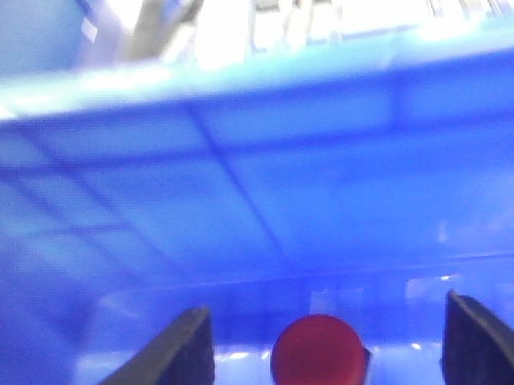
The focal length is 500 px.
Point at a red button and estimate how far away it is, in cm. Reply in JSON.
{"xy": [318, 355], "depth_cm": 20.2}
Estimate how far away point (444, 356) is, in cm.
11.6
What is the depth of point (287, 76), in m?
0.166
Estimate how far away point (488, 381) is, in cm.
9.0
